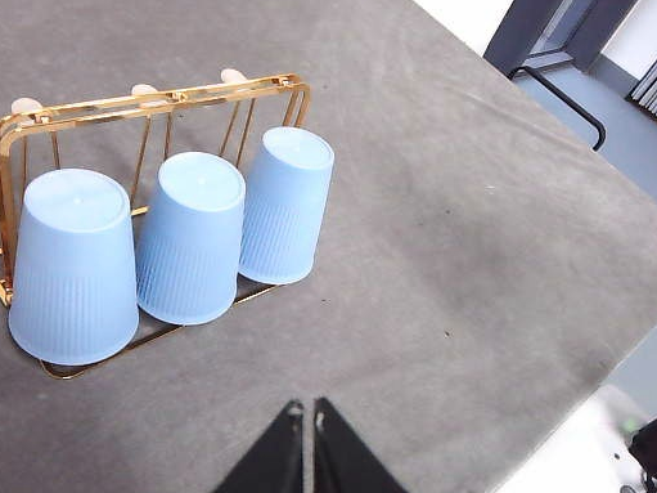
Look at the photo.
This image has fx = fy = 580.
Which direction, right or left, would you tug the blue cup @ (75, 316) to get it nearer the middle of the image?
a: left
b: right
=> b
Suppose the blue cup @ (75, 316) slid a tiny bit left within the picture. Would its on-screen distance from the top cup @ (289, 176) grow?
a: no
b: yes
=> b
